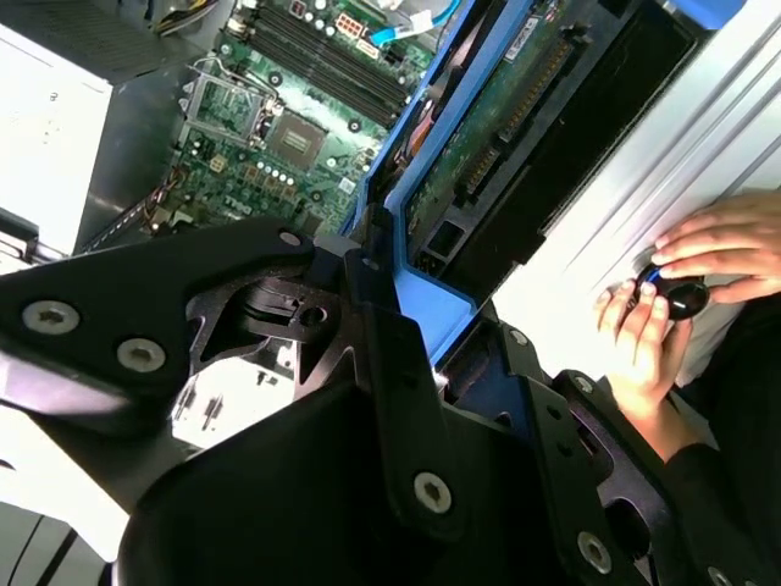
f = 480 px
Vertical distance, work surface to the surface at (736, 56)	0.0 cm.
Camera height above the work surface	43.8 cm.
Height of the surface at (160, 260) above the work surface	36.6 cm.
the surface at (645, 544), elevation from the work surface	38.3 cm.
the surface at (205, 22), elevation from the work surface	0.0 cm.
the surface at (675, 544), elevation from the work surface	38.8 cm.
